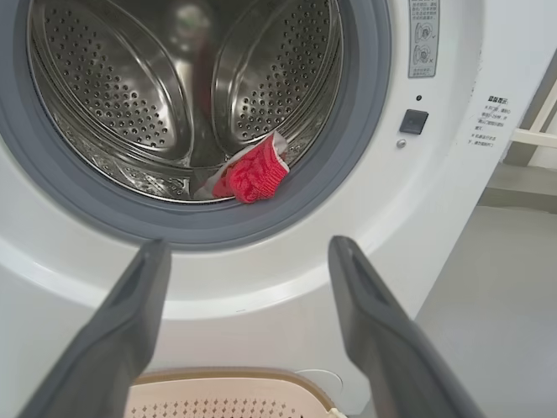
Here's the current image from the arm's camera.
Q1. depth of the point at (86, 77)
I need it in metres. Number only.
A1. 0.387

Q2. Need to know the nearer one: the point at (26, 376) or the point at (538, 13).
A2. point at (538, 13)

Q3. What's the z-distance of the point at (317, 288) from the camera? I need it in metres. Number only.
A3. 0.452

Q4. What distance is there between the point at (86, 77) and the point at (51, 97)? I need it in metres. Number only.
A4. 0.041

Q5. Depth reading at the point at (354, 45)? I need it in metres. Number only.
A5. 0.350

